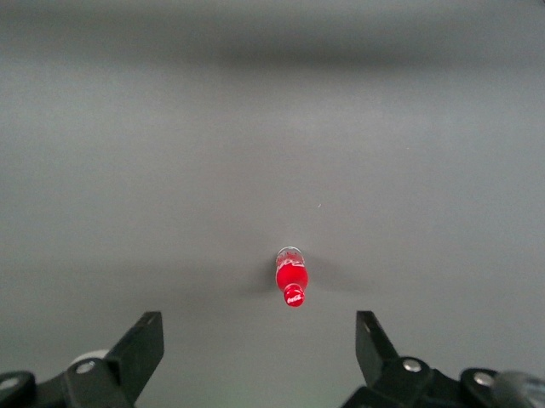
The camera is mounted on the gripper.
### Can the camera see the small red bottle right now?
yes

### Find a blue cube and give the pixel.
not found

